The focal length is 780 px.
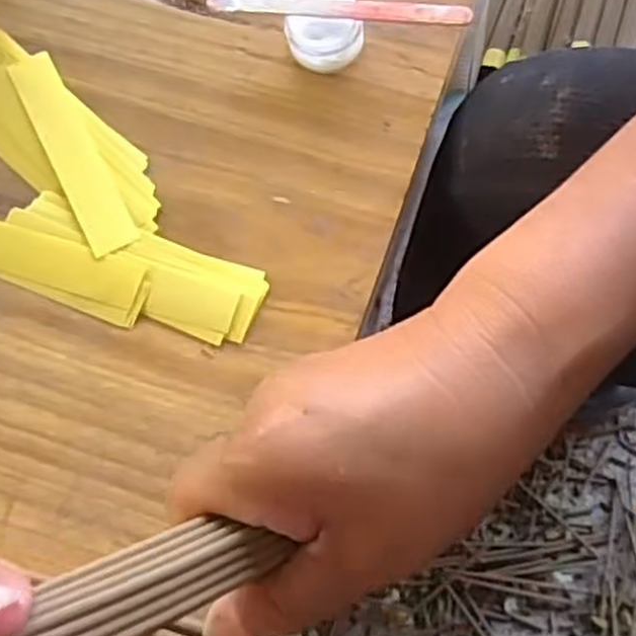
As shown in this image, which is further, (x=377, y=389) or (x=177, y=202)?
(x=177, y=202)

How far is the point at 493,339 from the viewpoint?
0.22m

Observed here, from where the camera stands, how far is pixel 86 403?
13.15 inches

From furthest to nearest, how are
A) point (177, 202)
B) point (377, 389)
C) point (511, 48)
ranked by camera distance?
1. point (511, 48)
2. point (177, 202)
3. point (377, 389)

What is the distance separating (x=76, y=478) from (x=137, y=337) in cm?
5.7

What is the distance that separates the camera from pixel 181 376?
33.3cm

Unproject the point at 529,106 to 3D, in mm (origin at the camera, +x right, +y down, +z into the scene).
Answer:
(91, -91, 319)

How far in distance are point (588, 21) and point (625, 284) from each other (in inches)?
23.47

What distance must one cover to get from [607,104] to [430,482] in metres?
0.19

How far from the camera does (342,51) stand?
1.140 ft

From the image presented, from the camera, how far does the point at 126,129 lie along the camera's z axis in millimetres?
367

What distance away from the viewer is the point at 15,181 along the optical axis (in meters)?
0.36

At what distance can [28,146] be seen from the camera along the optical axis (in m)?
0.36

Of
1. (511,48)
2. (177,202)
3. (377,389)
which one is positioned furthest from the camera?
(511,48)

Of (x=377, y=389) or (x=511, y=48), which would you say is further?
(x=511, y=48)

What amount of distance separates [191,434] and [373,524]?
0.421 ft

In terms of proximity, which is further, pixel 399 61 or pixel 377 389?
pixel 399 61

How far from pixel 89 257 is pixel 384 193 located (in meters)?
0.13

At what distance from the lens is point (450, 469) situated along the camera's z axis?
0.21 meters

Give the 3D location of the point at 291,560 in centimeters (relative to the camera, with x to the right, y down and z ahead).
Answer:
(-0.6, 6.2, 22.5)

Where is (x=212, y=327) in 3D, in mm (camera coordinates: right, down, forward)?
(-43, 2, 335)

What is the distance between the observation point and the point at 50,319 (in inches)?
13.59

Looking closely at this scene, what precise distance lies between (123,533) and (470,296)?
0.17 m
